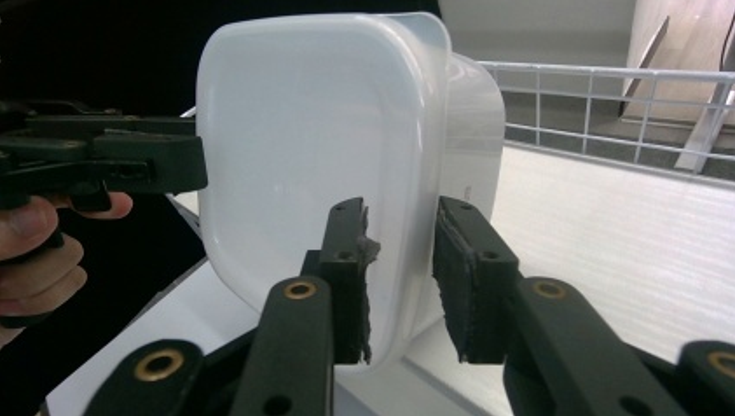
Prompt: The spot at pixel (93, 158) and the spot at pixel (381, 275): which of them is farther from the lens?
Response: spot at pixel (93, 158)

Prompt: For my depth test, please say which of the spot at pixel (343, 165) and the spot at pixel (638, 107) is the farther object.
Response: spot at pixel (638, 107)

Prompt: Depth estimate for the spot at pixel (653, 275), please. In centimetres, please. Number only.
Response: 15.4

Prompt: Between the spot at pixel (315, 214) and the spot at pixel (93, 158), what's the distance? In centimetres, please. Number only.
Response: 9.4

Prompt: Would the spot at pixel (315, 214) be more than 7 centimeters from the camera in this shot? Yes or no?
Response: Yes.

Prompt: How far back from the lens is the spot at pixel (386, 117)? In centimetres, please. Number only.
Response: 10.6

